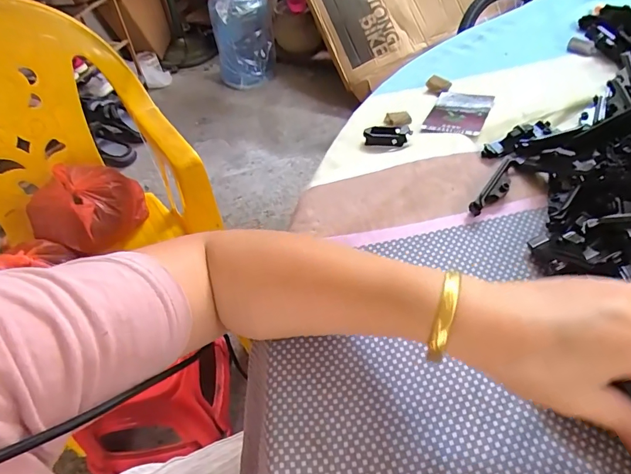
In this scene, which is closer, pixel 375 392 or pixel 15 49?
pixel 375 392

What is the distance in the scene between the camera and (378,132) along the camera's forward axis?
46.0cm

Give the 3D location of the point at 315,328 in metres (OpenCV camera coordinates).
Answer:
(0.000, 0.062, 0.291)

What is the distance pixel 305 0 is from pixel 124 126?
114.3cm

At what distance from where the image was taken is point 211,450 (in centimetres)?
52.9

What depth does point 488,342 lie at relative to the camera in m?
0.218

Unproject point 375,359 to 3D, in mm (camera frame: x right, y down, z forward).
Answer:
(42, 86, 304)

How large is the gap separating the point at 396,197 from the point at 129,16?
8.673 feet

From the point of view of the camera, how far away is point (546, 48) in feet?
1.872

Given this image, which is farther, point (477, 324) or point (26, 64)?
point (26, 64)

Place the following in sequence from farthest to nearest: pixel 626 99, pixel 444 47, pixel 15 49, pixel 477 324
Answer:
pixel 15 49 > pixel 444 47 > pixel 626 99 > pixel 477 324

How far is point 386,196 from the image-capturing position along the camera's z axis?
15.56 inches

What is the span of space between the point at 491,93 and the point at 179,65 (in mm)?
2424

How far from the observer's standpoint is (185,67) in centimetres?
253.5

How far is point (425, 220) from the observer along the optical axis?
380 mm

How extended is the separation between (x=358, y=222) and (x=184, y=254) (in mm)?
151

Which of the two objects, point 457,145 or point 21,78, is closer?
point 457,145

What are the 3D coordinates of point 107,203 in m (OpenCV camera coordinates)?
(-0.452, -0.073, 0.936)

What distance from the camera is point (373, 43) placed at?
1.957 meters

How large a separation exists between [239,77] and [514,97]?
206.3 cm

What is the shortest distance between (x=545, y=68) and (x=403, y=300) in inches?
17.82

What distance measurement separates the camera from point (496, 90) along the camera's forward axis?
50.2cm

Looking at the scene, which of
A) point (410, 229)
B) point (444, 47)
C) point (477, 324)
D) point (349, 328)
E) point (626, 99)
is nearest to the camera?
point (477, 324)
